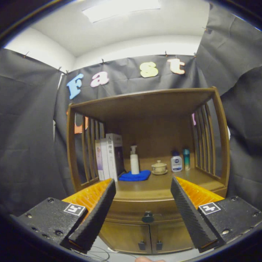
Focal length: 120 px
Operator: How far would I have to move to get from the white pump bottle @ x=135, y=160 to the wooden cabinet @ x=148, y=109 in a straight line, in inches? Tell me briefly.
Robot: It's about 12.9 inches.
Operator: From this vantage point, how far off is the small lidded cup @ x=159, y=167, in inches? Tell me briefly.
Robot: Somewhere near 22.3 inches.
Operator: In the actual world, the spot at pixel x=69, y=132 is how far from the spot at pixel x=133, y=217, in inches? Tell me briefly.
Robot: About 16.6 inches.
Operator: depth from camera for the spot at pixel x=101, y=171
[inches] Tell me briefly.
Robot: Its depth is about 21.5 inches.
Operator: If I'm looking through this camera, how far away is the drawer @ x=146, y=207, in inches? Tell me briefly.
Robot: It's roughly 11.4 inches from the lens.
